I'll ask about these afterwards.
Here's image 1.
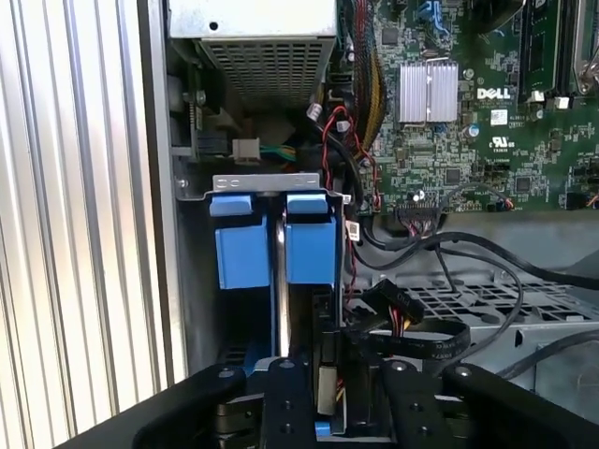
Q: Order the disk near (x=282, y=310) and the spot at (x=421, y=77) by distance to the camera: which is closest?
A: the disk near (x=282, y=310)
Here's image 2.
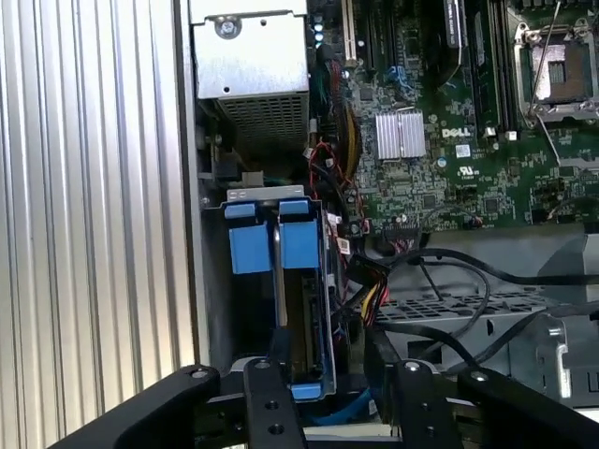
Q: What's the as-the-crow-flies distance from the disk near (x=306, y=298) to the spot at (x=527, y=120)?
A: 289 mm
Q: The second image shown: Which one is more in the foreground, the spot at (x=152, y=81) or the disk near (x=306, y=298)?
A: the disk near (x=306, y=298)
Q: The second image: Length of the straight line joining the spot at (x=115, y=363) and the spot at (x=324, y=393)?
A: 251 mm
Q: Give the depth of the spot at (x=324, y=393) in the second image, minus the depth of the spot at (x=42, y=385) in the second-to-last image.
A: -110 mm
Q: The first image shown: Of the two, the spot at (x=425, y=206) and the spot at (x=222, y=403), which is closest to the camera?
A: the spot at (x=222, y=403)
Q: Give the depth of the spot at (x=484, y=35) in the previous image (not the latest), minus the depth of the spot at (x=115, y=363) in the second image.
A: -83 mm
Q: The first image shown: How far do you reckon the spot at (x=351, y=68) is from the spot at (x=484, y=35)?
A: 107 mm
